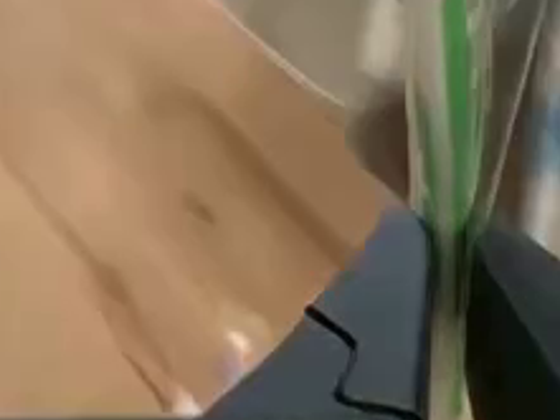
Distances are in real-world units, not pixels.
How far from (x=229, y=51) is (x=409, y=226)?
17.80 inches

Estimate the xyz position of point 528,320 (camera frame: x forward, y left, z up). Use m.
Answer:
(0.074, -0.023, -0.010)

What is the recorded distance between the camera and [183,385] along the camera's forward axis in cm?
47.2

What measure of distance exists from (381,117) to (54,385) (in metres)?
0.240

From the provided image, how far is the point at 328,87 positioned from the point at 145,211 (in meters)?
0.133

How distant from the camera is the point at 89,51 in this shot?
567 mm

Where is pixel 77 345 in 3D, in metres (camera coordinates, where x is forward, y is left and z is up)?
(0.499, 0.113, -0.075)

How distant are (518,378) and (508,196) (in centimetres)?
38.1

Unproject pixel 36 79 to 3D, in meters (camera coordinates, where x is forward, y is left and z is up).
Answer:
(0.572, 0.162, 0.090)

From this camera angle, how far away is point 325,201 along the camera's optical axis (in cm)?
48.3

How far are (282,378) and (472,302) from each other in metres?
0.035

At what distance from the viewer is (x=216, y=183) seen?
50.7 cm

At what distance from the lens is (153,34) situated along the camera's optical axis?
0.557m

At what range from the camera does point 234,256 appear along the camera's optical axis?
1.603ft

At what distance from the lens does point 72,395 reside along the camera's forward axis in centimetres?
48.9

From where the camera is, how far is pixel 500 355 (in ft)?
0.275

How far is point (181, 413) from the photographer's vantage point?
0.466 meters

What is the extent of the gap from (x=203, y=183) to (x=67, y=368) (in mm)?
129
